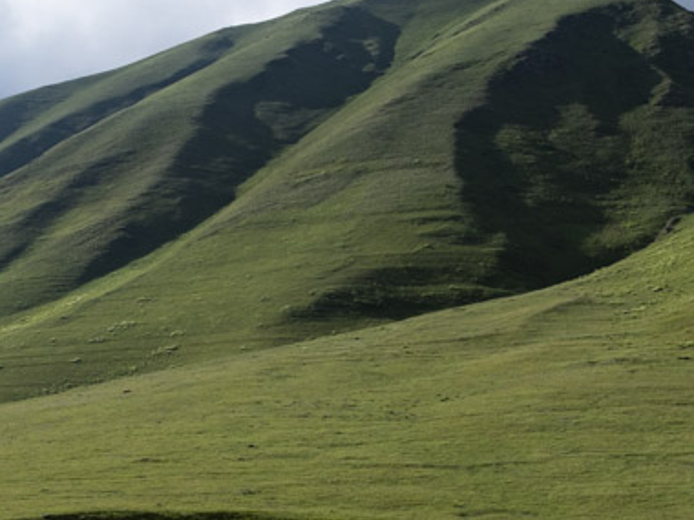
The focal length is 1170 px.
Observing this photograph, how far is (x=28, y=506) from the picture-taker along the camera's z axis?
65.6 m

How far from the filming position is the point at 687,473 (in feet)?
230

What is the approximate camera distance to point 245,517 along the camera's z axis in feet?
208

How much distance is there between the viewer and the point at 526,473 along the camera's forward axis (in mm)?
73633

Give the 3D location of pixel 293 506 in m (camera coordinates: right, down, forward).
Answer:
(-3.09, 14.19, 65.74)

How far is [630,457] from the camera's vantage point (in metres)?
75.0

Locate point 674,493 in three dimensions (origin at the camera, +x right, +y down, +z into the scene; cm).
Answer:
(1871, 1347, 6615)

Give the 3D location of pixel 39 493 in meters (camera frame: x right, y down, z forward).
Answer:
(-18.88, 14.43, 70.24)

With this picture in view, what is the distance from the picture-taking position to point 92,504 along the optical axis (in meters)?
65.3

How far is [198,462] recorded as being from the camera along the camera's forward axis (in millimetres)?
78838

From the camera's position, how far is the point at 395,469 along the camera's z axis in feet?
247

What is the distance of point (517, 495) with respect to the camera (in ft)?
226
